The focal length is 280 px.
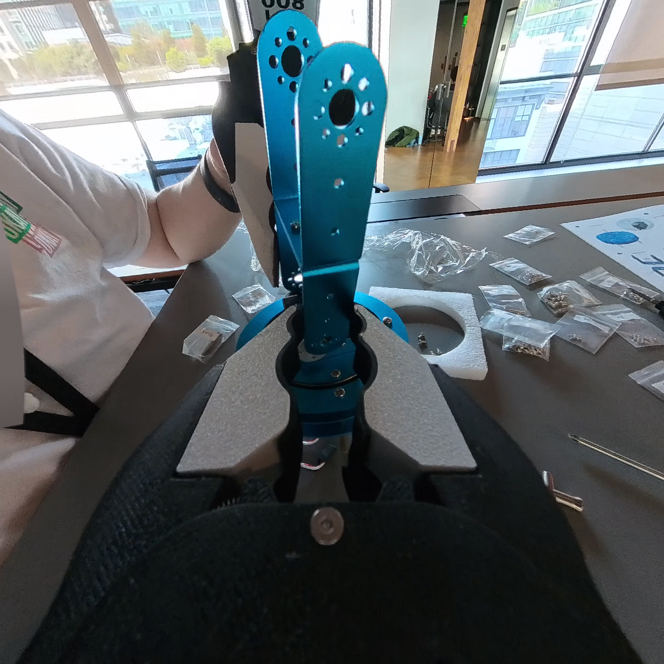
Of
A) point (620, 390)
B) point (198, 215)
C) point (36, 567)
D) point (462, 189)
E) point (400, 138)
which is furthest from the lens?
point (400, 138)

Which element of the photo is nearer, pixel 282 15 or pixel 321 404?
pixel 282 15

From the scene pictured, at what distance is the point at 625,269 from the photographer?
354mm

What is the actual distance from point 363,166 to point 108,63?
398.2cm

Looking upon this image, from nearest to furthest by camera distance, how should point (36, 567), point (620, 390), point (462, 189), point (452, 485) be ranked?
point (452, 485)
point (36, 567)
point (620, 390)
point (462, 189)

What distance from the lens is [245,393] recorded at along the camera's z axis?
83 millimetres

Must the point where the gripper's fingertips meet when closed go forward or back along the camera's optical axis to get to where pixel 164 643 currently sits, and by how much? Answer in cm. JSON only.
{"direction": "back", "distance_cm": 11.5}

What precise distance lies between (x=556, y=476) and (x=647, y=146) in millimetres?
5332

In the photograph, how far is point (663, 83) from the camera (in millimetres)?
2799

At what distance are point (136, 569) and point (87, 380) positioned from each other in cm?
29.8

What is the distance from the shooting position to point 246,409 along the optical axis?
0.08 metres

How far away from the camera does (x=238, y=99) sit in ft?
0.56

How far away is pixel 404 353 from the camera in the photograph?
0.10 m

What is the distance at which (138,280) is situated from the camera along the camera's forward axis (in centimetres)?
151.2

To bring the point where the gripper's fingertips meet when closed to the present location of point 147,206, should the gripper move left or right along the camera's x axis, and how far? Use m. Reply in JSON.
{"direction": "left", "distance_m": 0.251}

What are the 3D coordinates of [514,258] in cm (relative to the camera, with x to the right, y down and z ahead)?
(25.5, -10.2, 39.0)

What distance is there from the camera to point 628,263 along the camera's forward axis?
363 mm

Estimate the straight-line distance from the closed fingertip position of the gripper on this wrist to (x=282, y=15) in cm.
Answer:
11.1

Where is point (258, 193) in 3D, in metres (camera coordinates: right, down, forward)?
(-0.043, -0.082, 0.164)

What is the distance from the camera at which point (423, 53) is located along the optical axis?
2325 millimetres

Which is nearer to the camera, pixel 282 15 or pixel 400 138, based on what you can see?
pixel 282 15

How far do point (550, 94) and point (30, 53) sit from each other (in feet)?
16.45

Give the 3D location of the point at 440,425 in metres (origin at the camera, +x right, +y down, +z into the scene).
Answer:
(0.028, 0.025, 0.073)

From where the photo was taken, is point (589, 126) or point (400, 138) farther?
point (589, 126)

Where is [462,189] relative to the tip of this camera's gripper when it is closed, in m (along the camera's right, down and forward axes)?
(0.292, -0.304, 0.466)

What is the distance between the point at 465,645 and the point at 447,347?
26.5 cm

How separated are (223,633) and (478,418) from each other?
6.8 cm
